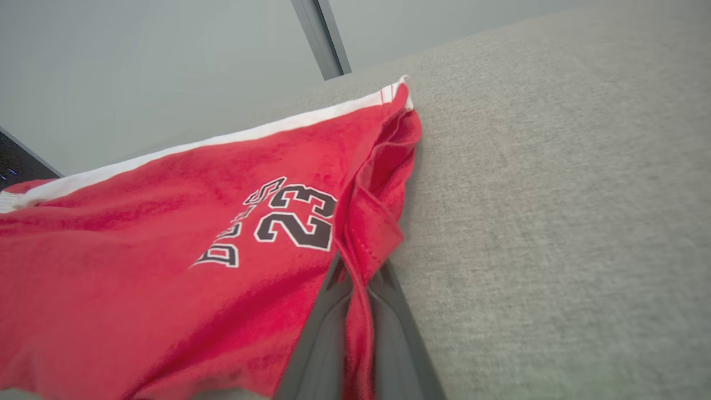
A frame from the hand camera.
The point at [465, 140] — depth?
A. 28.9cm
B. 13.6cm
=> B. 13.6cm
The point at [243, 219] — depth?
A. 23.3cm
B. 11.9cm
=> B. 11.9cm
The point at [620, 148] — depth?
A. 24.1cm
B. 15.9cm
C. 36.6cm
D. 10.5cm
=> D. 10.5cm
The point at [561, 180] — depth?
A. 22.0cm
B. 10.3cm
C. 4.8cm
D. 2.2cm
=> B. 10.3cm
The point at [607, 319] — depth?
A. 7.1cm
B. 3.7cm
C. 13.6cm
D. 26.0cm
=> A. 7.1cm
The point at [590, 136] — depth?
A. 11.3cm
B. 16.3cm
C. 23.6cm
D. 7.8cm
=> A. 11.3cm
